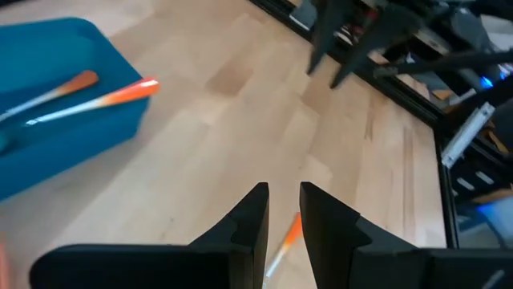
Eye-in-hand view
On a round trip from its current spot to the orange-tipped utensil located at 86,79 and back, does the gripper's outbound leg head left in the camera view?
yes
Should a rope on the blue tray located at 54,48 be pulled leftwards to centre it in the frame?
no
